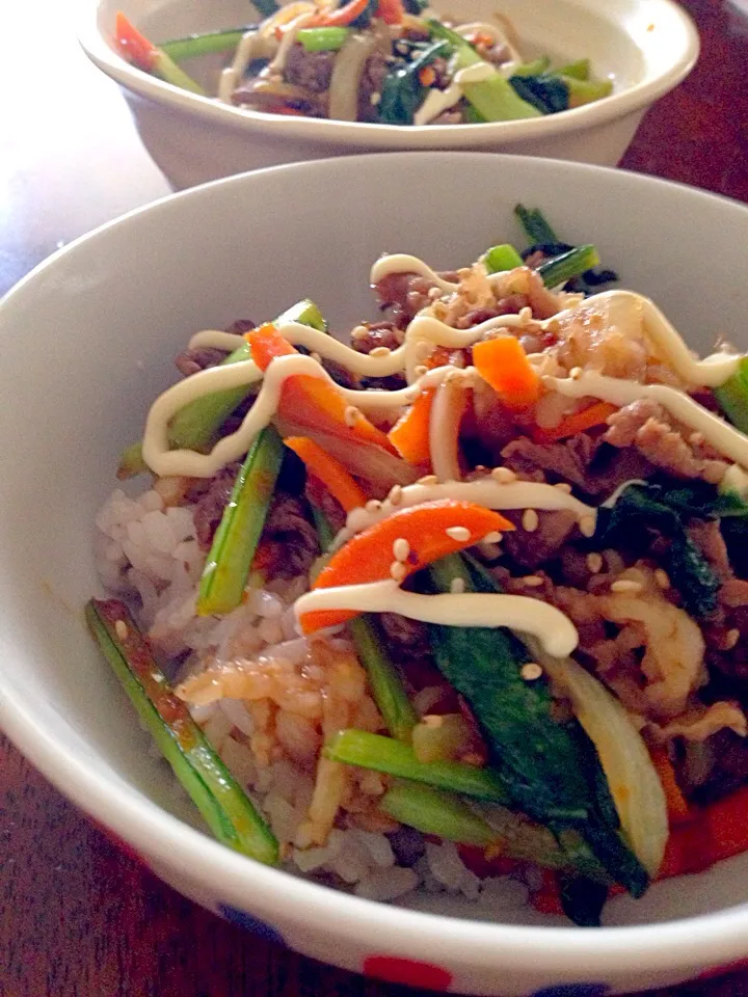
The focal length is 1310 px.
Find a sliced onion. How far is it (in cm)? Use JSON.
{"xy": [616, 757], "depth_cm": 19.1}
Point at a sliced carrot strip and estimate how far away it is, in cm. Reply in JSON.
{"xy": [419, 540], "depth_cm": 19.8}
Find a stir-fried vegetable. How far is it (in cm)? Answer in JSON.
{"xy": [530, 732], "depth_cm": 19.3}
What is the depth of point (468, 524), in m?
0.198
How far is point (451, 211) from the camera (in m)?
0.279
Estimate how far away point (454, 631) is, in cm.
19.6
